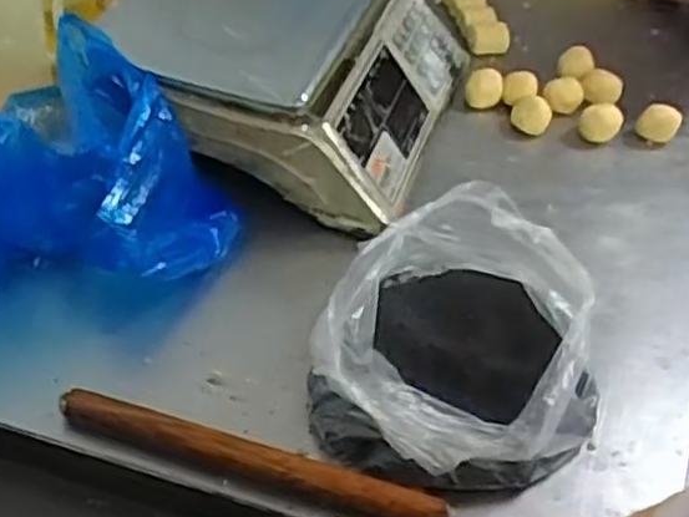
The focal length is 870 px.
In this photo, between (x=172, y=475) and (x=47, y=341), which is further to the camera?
(x=47, y=341)

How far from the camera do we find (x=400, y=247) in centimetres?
73.0

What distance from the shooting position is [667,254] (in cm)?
85.2

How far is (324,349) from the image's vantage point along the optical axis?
585 millimetres

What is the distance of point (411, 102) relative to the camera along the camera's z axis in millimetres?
900

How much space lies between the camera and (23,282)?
0.741 m

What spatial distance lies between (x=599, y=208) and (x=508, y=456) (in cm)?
38.5

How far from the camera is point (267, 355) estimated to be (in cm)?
70.5

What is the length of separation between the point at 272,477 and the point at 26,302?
10.86 inches

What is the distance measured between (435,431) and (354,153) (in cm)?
31.0

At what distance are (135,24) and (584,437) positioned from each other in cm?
53.8

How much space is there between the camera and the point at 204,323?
28.37 inches

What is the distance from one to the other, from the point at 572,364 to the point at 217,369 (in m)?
0.278

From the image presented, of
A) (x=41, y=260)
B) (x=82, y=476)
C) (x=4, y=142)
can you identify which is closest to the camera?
(x=82, y=476)

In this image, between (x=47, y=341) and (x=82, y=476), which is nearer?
(x=82, y=476)

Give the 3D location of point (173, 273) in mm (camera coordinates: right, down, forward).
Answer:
(-146, 13, 740)

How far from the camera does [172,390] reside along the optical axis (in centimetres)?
67.4

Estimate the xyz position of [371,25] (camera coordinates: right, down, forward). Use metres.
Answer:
(0.028, -0.237, 0.906)

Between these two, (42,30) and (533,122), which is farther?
(533,122)

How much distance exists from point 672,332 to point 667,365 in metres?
0.050

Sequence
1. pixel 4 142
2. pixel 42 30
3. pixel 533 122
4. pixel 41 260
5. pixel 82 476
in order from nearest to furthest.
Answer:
pixel 82 476, pixel 4 142, pixel 41 260, pixel 42 30, pixel 533 122

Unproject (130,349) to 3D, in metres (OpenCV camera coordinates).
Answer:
(-0.177, 0.075, 0.709)

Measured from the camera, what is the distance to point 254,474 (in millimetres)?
608
